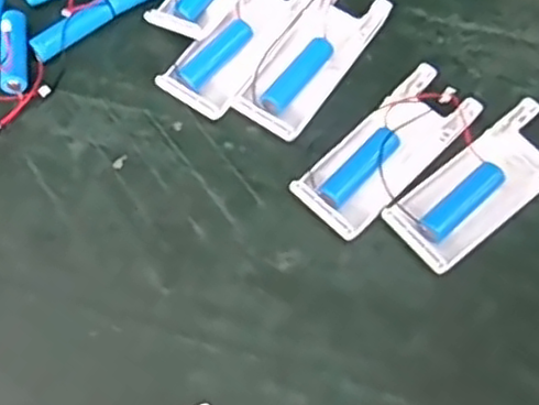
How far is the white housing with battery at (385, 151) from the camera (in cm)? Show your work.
Edge pixels: (336, 233), (473, 97)
Physical size ≈ 9.8 cm
Apparent size = √((473 - 336)² + (233 - 97)²) = 193 px
Focal length ≈ 750 px
Depth = focal length × physical size / apparent size = 750 × 9.8 / 193 = 38.1 cm
